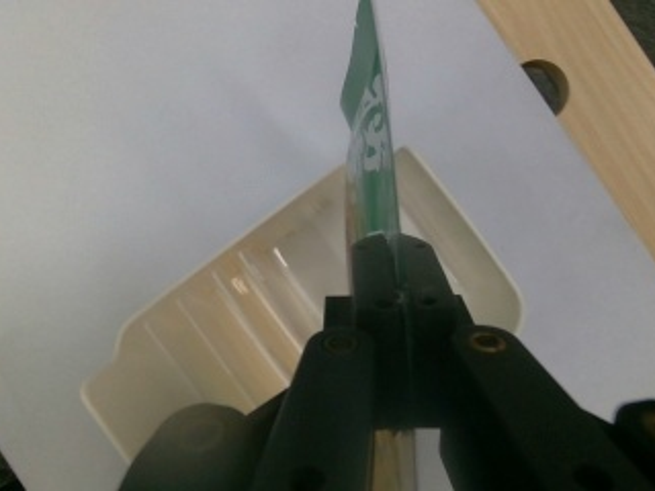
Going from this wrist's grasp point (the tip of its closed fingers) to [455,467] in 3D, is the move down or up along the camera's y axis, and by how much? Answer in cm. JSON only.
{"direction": "down", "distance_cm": 3.0}

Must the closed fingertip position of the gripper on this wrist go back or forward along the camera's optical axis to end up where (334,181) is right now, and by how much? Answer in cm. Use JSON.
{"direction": "forward", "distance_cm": 21.5}

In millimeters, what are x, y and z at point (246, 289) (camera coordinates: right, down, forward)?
(-60, 33, 337)

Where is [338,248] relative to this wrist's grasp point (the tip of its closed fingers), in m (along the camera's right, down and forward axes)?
(-0.006, -0.004, 0.221)

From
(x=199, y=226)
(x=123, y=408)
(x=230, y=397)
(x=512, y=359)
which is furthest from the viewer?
(x=199, y=226)

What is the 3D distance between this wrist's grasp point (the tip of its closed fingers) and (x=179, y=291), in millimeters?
221

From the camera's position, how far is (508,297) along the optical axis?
25.5 centimetres

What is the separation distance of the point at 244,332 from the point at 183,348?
0.161 ft

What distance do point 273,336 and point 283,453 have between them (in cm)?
29.1

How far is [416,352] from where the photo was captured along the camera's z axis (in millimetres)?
81

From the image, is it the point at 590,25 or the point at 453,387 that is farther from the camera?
the point at 590,25

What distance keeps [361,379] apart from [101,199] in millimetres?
344

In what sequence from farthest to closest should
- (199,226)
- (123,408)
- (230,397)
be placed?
(199,226), (230,397), (123,408)

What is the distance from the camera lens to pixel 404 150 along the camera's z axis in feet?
0.847

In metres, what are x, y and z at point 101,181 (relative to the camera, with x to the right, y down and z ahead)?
(-0.175, -0.050, 0.352)

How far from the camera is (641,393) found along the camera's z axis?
0.325m

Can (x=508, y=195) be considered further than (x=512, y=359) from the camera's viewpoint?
Yes

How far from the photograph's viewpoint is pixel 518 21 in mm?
347

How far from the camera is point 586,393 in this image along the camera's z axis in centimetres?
32.8

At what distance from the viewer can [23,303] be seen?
0.361m

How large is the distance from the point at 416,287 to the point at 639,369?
13.13 inches

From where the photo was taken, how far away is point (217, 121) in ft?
1.130

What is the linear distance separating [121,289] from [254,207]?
0.122 metres

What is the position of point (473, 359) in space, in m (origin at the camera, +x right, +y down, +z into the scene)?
(0.023, 0.018, 0.068)

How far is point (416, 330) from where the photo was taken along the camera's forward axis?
81 millimetres

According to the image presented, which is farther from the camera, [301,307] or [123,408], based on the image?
[301,307]

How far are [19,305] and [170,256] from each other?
12.9 cm
